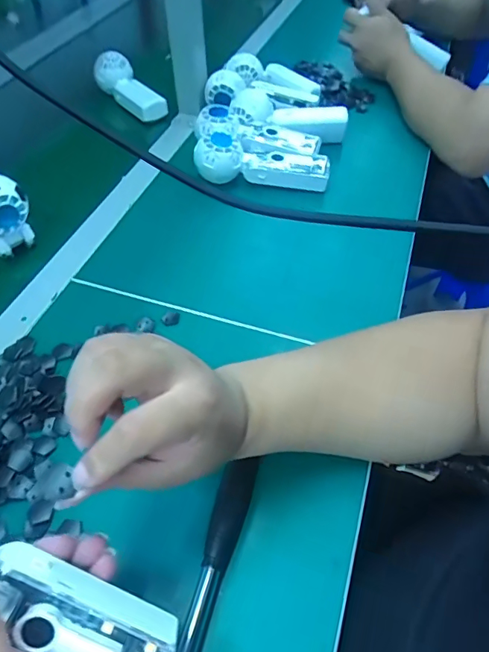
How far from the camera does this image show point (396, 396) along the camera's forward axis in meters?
0.35

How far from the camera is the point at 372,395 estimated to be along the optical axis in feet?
1.14

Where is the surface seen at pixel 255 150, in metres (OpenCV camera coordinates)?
(0.014, -0.229, 0.606)

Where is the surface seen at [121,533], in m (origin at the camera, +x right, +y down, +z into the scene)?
(-0.085, 0.143, 0.322)

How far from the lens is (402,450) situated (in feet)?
1.18

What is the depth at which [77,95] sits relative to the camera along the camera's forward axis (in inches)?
32.76

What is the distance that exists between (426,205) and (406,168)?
12.9 centimetres

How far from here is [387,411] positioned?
0.35 m

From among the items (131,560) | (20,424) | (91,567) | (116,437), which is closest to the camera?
(116,437)

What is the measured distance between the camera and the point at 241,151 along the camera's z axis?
0.59m

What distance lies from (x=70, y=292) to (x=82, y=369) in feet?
0.99

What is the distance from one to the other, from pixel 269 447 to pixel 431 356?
5.59 inches

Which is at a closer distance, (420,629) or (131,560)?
(420,629)

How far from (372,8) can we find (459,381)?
0.70 metres

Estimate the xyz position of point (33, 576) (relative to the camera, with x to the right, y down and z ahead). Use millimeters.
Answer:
(-111, 132, 245)

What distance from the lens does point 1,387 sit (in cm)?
42.1

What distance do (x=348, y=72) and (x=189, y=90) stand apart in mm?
272

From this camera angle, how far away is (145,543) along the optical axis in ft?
1.06

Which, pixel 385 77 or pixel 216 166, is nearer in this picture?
pixel 216 166

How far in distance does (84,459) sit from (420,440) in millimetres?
250

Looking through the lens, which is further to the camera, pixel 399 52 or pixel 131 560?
pixel 399 52

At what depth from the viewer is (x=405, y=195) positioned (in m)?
0.71

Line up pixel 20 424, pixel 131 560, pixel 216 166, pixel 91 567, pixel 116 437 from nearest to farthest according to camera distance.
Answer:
pixel 116 437 < pixel 91 567 < pixel 131 560 < pixel 20 424 < pixel 216 166
